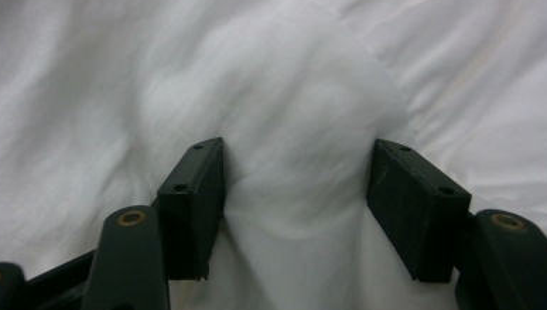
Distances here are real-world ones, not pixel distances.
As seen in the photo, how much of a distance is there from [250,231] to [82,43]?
0.116 meters

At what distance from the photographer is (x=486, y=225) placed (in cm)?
6.5

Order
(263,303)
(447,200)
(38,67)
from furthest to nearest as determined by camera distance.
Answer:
(38,67) → (263,303) → (447,200)

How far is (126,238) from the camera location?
60mm

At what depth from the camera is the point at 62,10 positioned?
0.145 metres

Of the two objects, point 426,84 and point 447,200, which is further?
point 426,84

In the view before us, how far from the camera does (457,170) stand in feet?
0.367

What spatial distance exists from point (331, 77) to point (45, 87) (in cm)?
11.9

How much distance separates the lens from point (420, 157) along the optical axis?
0.088 metres

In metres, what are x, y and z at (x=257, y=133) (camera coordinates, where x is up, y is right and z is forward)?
(0.008, -0.006, 0.115)

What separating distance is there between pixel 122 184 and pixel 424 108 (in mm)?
117

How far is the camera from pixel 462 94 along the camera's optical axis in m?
0.125

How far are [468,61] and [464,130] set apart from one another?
0.045 m

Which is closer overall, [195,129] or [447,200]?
[447,200]

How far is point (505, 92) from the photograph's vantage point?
0.135 metres

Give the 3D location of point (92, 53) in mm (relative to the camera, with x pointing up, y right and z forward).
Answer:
(45, -81, 134)

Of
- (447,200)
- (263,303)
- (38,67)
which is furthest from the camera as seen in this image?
(38,67)

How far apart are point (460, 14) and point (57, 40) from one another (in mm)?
191

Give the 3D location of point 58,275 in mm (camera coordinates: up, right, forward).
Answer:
(-25, -44, 62)

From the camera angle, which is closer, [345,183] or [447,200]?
[447,200]

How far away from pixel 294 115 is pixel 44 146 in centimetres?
9.7

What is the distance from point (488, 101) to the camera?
0.134 m

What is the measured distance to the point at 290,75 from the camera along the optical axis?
0.119 metres
